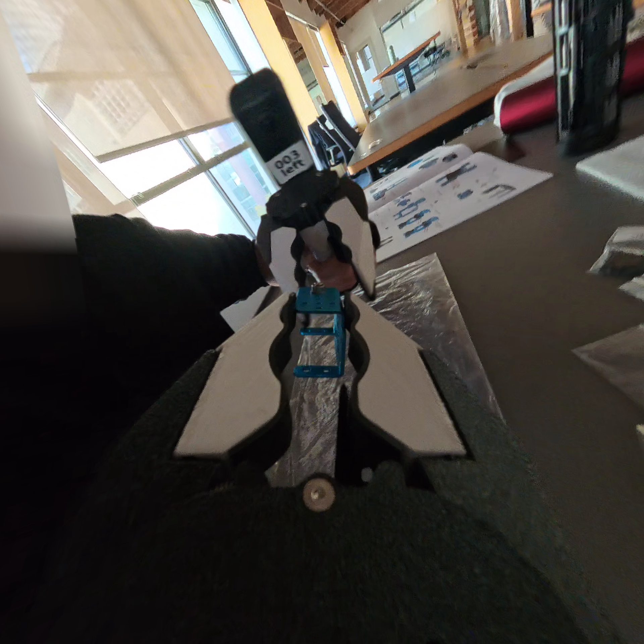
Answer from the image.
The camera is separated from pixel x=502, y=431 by 6.7 cm.
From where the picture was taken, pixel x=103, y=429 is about 24.2 cm away.
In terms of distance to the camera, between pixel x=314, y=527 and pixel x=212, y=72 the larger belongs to pixel x=212, y=72.
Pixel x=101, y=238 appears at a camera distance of 30.8 cm.
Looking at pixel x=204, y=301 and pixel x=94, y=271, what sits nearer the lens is pixel x=94, y=271.
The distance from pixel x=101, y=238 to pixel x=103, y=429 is 21.1 cm.
